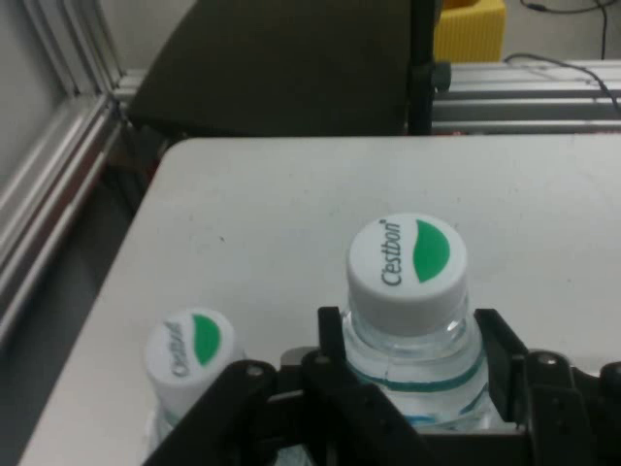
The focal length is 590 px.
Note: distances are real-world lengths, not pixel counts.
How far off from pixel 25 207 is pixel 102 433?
0.336 metres

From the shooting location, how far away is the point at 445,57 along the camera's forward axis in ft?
2.632

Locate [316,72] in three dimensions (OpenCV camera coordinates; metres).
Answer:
(0.007, -0.185, 0.680)

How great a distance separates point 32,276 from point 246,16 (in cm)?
40.8

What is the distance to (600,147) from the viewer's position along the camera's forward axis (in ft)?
1.719

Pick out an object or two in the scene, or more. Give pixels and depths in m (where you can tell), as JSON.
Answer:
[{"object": "dark chair", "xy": [281, 68], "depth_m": 0.692}, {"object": "clear water bottle", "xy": [408, 260]}]

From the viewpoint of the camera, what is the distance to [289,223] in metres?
0.502

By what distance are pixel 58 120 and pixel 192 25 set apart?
20.6cm

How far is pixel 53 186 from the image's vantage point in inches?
26.25

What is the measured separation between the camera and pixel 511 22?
71.94 inches

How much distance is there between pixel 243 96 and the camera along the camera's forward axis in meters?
0.668

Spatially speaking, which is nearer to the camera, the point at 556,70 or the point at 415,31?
the point at 415,31

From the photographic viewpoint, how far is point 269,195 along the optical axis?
53.0 cm

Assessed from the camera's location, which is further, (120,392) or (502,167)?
(502,167)

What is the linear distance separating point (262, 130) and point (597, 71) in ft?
1.288

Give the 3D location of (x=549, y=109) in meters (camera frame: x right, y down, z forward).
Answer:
(0.277, -0.143, 0.688)

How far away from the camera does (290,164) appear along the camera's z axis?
556 mm

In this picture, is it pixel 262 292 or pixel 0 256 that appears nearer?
pixel 262 292
